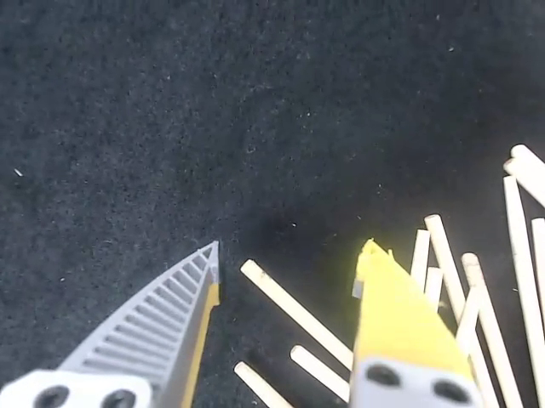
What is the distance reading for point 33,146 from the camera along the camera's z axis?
5.46 inches

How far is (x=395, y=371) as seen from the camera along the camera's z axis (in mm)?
78

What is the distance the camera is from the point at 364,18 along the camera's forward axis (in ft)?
0.461

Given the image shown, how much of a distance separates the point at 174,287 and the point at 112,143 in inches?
2.47

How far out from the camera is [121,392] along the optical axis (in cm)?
7.1

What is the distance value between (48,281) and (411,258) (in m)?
0.136

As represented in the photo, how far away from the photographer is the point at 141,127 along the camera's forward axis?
140mm

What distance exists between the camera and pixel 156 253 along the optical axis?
143 millimetres

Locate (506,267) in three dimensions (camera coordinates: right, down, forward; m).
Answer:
(0.093, 0.026, 0.149)

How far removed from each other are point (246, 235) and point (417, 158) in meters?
0.070

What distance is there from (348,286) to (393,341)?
6.1cm

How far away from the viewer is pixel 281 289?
146 mm

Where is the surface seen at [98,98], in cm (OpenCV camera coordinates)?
(-5.8, -3.6, 13.8)

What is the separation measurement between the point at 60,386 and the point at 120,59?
108mm

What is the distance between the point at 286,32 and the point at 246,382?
0.131 meters

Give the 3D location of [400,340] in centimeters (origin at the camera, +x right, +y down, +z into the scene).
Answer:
(3.1, 3.2, 8.7)

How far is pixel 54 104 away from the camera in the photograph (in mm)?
138

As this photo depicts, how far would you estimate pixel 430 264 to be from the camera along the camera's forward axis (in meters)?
0.148
